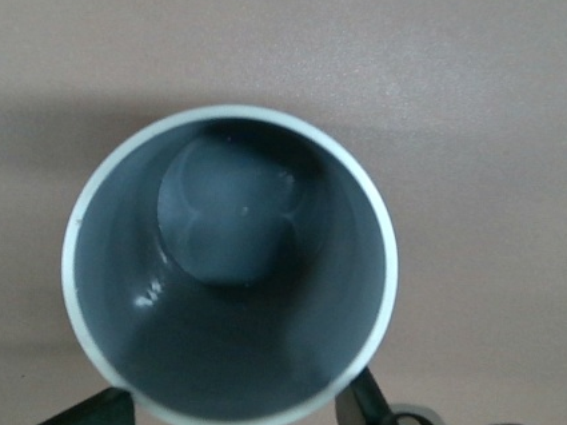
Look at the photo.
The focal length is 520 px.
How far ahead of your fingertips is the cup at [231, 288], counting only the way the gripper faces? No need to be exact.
The cup at [231, 288] is 46 millimeters ahead.
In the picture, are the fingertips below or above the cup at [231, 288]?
In the picture, the fingertips are below the cup at [231, 288].
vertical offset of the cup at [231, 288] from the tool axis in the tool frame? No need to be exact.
Move 12 millimeters up.
